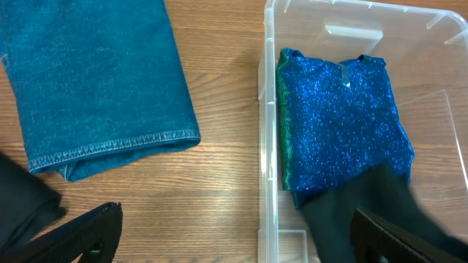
- Is there more horizontal room between the blue cloth at pixel <90, 55> and the right edge of the photo than between it and the left edge?
- yes
- Suppose a robot drags the blue cloth at pixel <90, 55> a little to the right. Relative to the image, is that away from the centre or toward the centre?
- toward the centre
